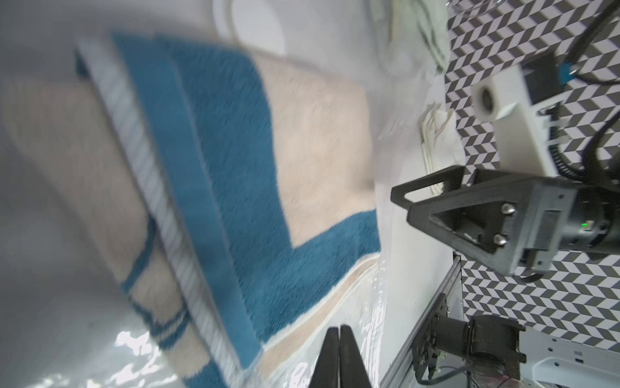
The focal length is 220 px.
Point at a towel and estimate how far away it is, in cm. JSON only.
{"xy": [242, 134], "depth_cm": 10.8}
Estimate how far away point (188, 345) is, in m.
0.11
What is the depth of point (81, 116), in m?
0.07
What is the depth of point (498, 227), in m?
0.16
